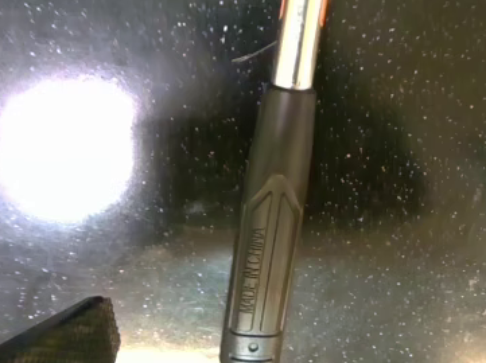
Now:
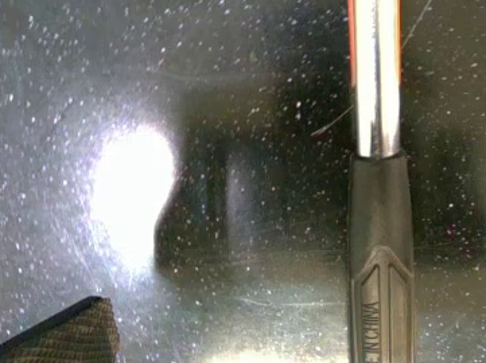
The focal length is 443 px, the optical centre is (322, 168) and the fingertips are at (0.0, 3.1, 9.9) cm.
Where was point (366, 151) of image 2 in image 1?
[281, 81]
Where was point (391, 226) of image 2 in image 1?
[290, 159]
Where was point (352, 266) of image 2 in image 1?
[247, 191]
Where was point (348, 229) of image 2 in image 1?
[249, 157]
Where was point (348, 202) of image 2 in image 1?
[254, 131]
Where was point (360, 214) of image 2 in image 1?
[263, 141]
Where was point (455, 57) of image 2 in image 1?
[376, 19]
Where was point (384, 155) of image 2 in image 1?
[296, 87]
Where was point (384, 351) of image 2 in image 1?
[262, 278]
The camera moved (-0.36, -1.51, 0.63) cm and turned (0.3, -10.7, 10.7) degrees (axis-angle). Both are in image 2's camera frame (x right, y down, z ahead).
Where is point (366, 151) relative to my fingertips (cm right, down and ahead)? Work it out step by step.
In image 1: (281, 81)
Lens distortion: small
Without the rotation = (281, 81) rotated by (-0.3, 10.7, -10.7) degrees = (348, 85)
Disparity in y = 85 - 151 = -66 px
Pixels from centre = 85 - 168 = -83 px
Depth = (focal length * move down - pixels from centre * move ahead) / disparity = (443 * (-1.51) - (-83) * 0.63) / (-66) = (-668.93 - (-52.29)) / (-66) = -616.64 / (-66) = 9.3 cm
Right of the camera = (x - centre x) * depth / focal length = (366 - 322) * 9.3 / 443 = 0.9 cm
Down from the camera = (y - centre y) * depth / focal length = (151 - 168) * 9.3 / 443 = -0.4 cm
Offset = (right, down, depth) - fingertips = (0.9, -0.4, 9.3) - (0.0, 3.1, 9.9) = (0.9, -3.5, -0.6) cm
Between the fingers? no
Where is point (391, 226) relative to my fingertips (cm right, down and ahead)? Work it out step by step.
In image 1: (290, 159)
Lens distortion: small
Without the rotation = (290, 159) rotated by (-0.3, 10.7, -10.7) degrees = (372, 160)
Disparity in y = 160 - 226 = -66 px
Pixels from centre = 160 - 168 = -8 px
Depth = (focal length * move down - pixels from centre * move ahead) / disparity = (443 * (-1.51) - (-8) * 0.63) / (-66) = (-668.93 - (-5.04)) / (-66) = -663.89 / (-66) = 10.1 cm
Right of the camera = (x - centre x) * depth / focal length = (391 - 322) * 10.1 / 443 = 1.6 cm
Down from the camera = (y - centre y) * depth / focal length = (226 - 168) * 10.1 / 443 = 1.3 cm
Offset = (right, down, depth) - fingertips = (1.6, 1.3, 10.1) - (0.0, 3.1, 9.9) = (1.6, -1.8, 0.2) cm
Between the fingers? maybe
